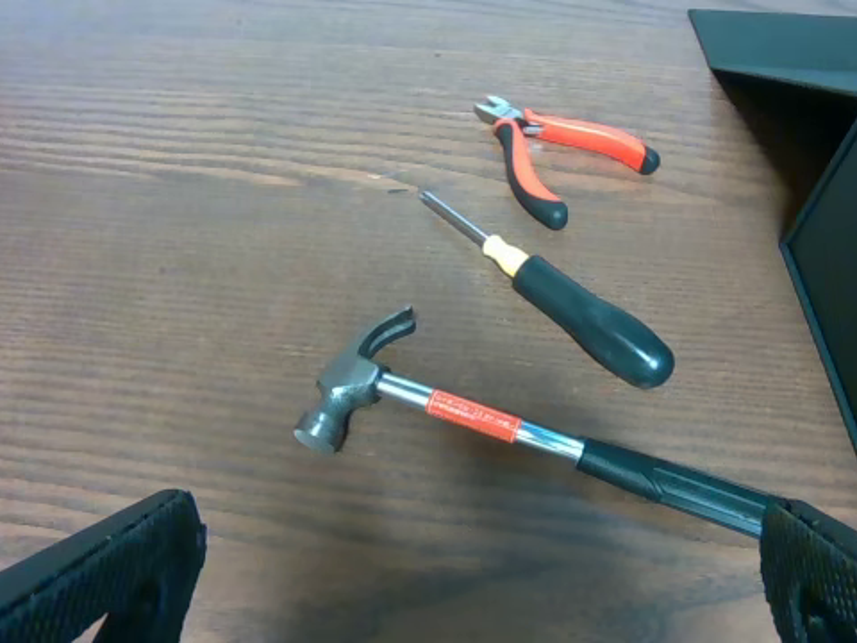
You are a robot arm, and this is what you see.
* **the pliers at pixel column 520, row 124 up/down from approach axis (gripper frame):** Up by 3.0 centimeters
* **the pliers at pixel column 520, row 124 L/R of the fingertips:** Right
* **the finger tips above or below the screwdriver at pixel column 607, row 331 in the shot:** Below
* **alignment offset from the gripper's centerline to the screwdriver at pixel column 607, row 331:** Right by 4.9 centimeters, then down by 3.2 centimeters
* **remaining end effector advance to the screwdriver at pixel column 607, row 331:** 13.6 centimeters
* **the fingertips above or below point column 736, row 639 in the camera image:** Above
